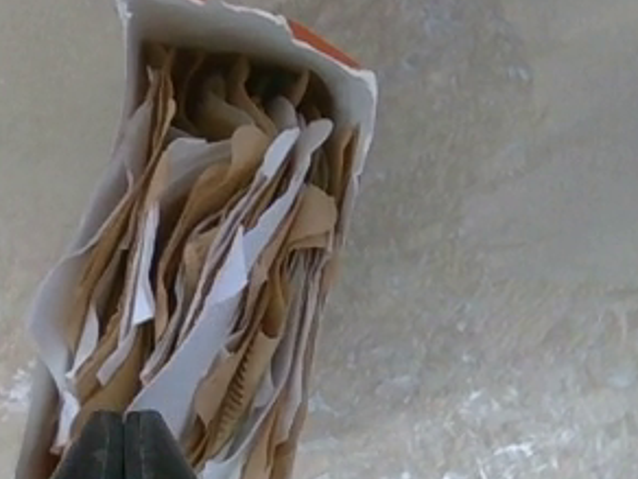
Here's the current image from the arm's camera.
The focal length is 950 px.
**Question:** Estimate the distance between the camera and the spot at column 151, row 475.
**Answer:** 4.2 inches.

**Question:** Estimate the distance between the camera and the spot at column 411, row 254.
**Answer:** 13.2 inches.

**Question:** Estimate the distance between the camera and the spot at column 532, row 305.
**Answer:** 13.4 inches.

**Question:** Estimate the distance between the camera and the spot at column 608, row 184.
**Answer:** 13.4 inches.

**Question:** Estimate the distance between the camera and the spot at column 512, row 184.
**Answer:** 13.3 inches.

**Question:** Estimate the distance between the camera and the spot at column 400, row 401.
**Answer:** 13.3 inches.

